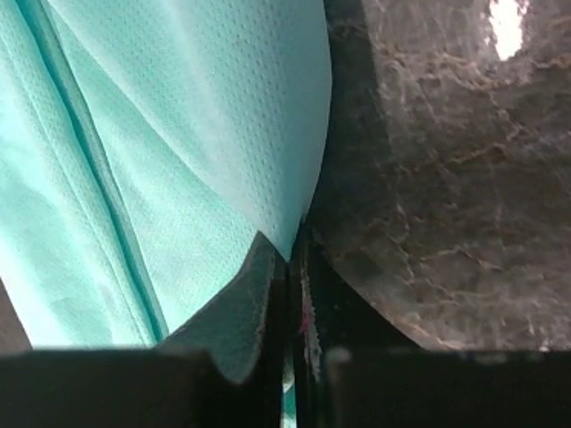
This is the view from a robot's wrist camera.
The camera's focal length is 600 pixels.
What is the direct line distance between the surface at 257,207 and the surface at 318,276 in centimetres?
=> 2.9
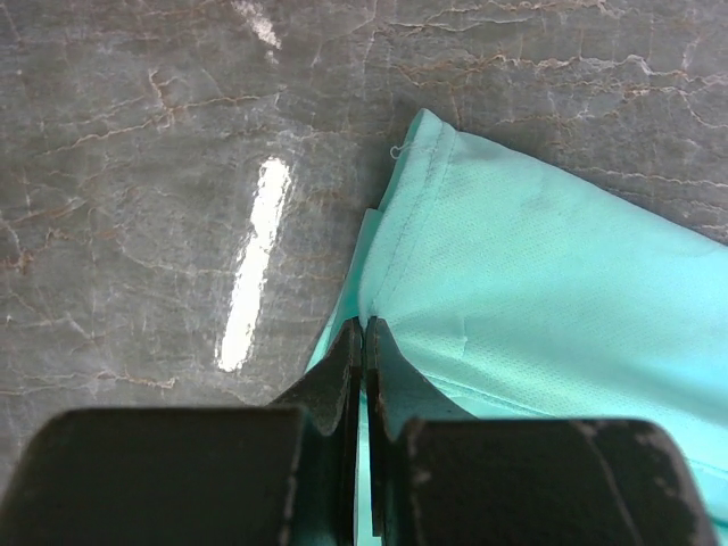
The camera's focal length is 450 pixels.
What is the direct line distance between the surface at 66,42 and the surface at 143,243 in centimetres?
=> 8.1
